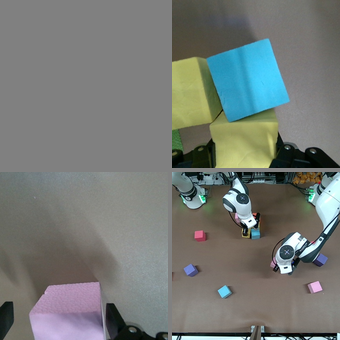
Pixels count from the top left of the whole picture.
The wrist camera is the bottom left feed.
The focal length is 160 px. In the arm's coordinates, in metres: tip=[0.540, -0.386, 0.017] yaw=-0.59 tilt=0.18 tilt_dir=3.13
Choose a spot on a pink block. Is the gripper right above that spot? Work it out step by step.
Pink block: pixel (68, 314)
Going straight down, the gripper lands at: (59, 310)
Error right in the image ≈ 0.015 m
Error up in the image ≈ 0.019 m (as if seen from straight overhead; perspective puts the point's pixel below the landing spot)
Image right, in the arm's axes = (cos(yaw), sin(yaw)) = (cos(-0.59), sin(-0.59)) = (0.831, -0.556)
Image up, in the arm's axes = (-sin(yaw), cos(yaw)) = (0.556, 0.831)
Move = error right × image right + error up × image up = 0.015 × (0.831, -0.556) + 0.019 × (0.556, 0.831) = (0.023, 0.007) m
Goal = tip + move = (0.540, -0.386) + (0.023, 0.007) = (0.563, -0.379) m
Length of the move = √(0.023² + 0.007²) = 0.024 m
Lined up (within 0.02 m)? 0.024 ≥ 0.02, so no
